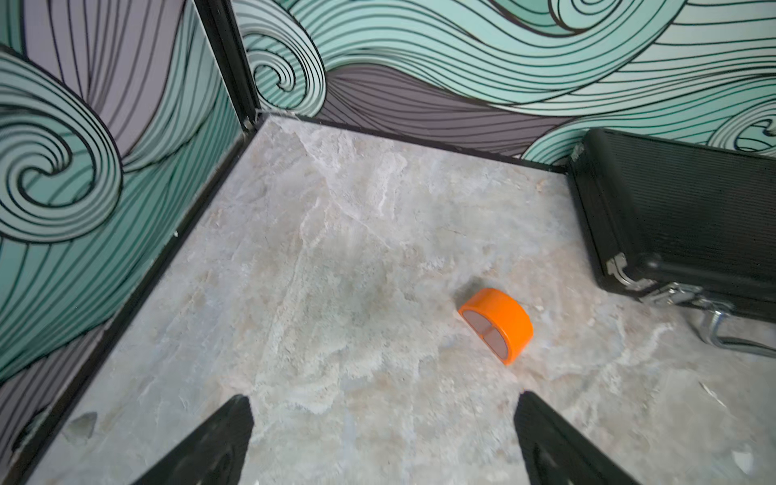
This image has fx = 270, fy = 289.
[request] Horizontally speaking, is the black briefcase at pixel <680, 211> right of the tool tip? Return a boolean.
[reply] true
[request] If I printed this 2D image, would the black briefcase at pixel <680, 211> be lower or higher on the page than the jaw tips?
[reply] higher
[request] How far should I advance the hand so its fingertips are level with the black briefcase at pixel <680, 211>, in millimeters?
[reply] ~215 millimeters
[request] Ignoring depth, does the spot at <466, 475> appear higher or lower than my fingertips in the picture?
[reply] lower
